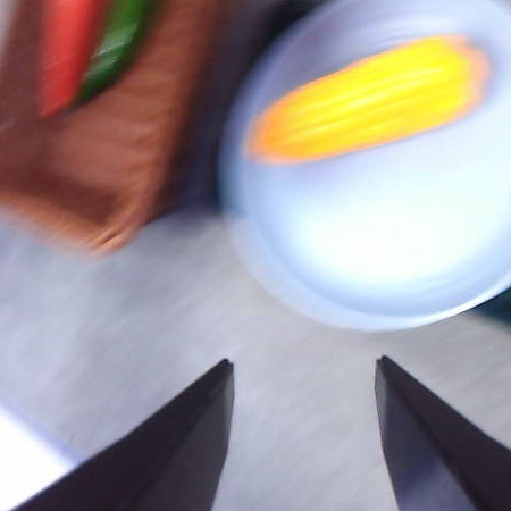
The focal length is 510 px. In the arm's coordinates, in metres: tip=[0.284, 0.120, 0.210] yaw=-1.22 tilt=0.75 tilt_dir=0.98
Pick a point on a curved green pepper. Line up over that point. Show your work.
Curved green pepper: pixel (128, 31)
Going straight down, the gripper lands at: (463, 368)
Error right in the picture: about -0.215 m
Error up in the picture: about 0.239 m
Picture right, in the arm's axes = (cos(yaw), sin(yaw)) = (cos(-1.22), sin(-1.22)) = (0.344, -0.939)
Picture up, in the arm's axes = (-sin(yaw), cos(yaw)) = (0.939, 0.344)
Move = error right * picture right + error up * picture up = -0.215 * (0.344, -0.939) + 0.239 * (0.939, 0.344) = (0.150, 0.284) m
Target = tip + move = (0.284, 0.120) + (0.150, 0.284) = (0.434, 0.404) m
Length of the move = sqrt(0.150^2 + 0.284^2) = 0.321 m
Lined up before moving (within 0.02 m)? 0.321 >= 0.02, so no
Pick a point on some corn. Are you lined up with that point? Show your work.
Corn: pixel (399, 93)
Going straight down, the gripper lands at: (463, 368)
Error right in the picture: about -0.014 m
Error up in the picture: about 0.142 m
Picture right, in the arm's axes = (cos(yaw), sin(yaw)) = (cos(-1.22), sin(-1.22)) = (0.344, -0.939)
Picture up, in the arm's axes = (-sin(yaw), cos(yaw)) = (0.939, 0.344)
Move = error right * picture right + error up * picture up = -0.014 * (0.344, -0.939) + 0.142 * (0.939, 0.344) = (0.129, 0.062) m
Target = tip + move = (0.284, 0.120) + (0.129, 0.062) = (0.413, 0.182) m
Length of the move = sqrt(0.129^2 + 0.062^2) = 0.143 m
Lined up (within 0.02 m)? 0.143 >= 0.02, so no
